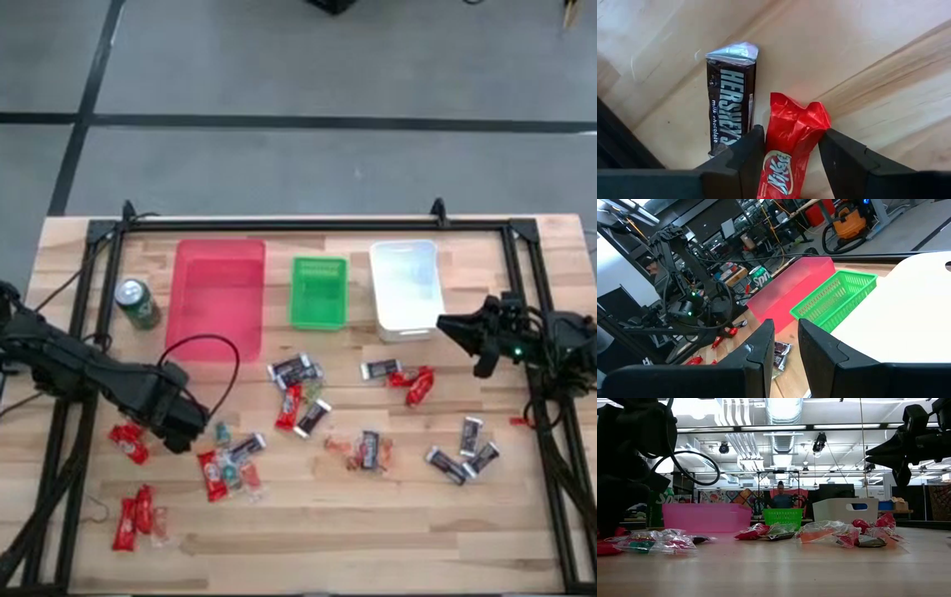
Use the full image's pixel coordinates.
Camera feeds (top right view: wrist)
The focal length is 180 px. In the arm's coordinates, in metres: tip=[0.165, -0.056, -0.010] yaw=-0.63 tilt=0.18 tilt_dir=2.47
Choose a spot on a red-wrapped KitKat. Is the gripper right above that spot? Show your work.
Red-wrapped KitKat: at (787, 149)
Spot straight below the gripper: (792, 132)
Gap right in the image ≈ -0.001 m
Gap up in the image ≈ -0.002 m
Image right, in the arm's axes = (cos(yaw), sin(yaw)) = (cos(-0.63), sin(-0.63)) = (0.808, -0.589)
Image up, in the arm's axes = (-sin(yaw), cos(yaw)) = (0.589, 0.808)
Move = gap right × image right + gap up × image up = -0.001 × (0.808, -0.589) + (-0.002) × (0.589, 0.808) = (-0.002, -0.001) m
Target = tip + move = (0.165, -0.056) + (-0.002, -0.001) = (0.163, -0.057) m
Length of the move = √((-0.002)² + (-0.001)²) = 0.002 m
Lined up (within 0.02 m)? 0.002 < 0.02, so yes
